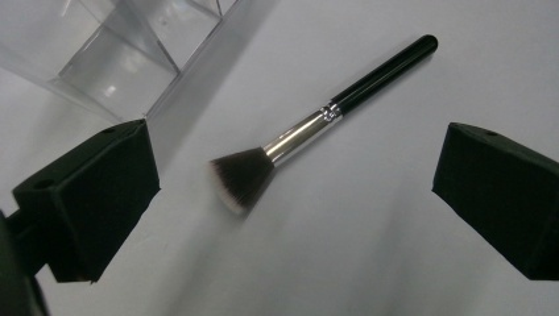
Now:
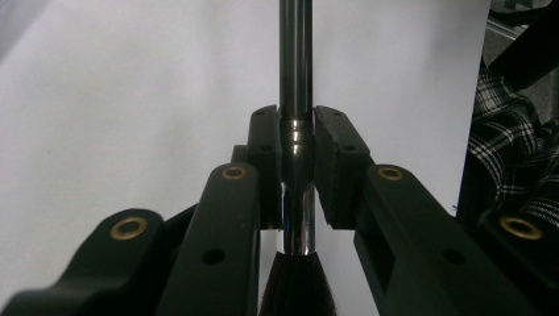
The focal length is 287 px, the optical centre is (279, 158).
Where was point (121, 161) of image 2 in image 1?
[344, 159]
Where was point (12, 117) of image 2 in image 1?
[253, 103]
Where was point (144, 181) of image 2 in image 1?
[363, 182]
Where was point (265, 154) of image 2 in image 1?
moved
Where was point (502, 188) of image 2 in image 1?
out of view
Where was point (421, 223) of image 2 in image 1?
on the gripper
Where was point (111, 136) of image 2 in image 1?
[335, 133]
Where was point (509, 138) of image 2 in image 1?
out of view
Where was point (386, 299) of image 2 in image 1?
on the gripper
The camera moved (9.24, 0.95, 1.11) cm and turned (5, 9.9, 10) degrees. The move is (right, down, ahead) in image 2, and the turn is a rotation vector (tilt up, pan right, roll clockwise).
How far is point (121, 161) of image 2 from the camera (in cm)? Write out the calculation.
Same point in image 1: (344, 159)
Lens distortion: small
Corrected for the turn = (344, 159) rotated by (-5, -9.9, -10) degrees = (295, 177)
Disparity in x = 295 - 121 = 174 px
Pixels from centre = 295 - 279 = 16 px
Depth = (focal length × move right - pixels from centre × move ahead) / disparity = (287 × 9.24 - 16 × 1.11) / 174 = (2651.88 - 17.76) / 174 = 2634.12 / 174 = 15.1 cm
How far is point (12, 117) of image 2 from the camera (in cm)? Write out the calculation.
Same point in image 1: (253, 103)
Lens distortion: small
Corrected for the turn = (253, 103) rotated by (-5, -9.9, -10) degrees = (195, 137)
Disparity in x = 195 - 12 = 183 px
Pixels from centre = 195 - 279 = -84 px
Depth = (focal length × move right - pixels from centre × move ahead) / disparity = (287 × 9.24 - (-84) × 1.11) / 183 = (2651.88 - (-93.24)) / 183 = 2745.12 / 183 = 15.0 cm
